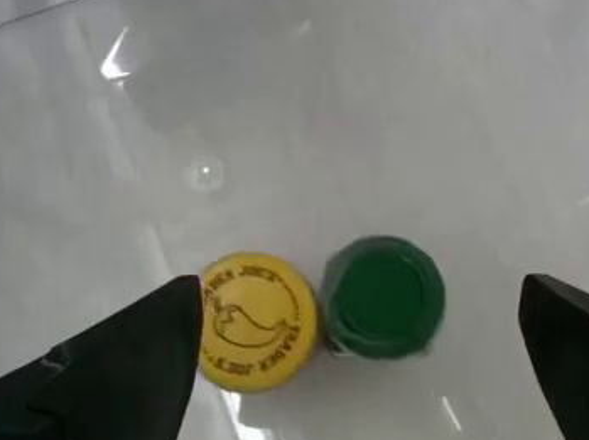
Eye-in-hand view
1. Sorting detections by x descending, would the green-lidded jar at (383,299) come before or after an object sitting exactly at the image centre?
Before.
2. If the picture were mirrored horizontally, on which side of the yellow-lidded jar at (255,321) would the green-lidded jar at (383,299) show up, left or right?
Left.
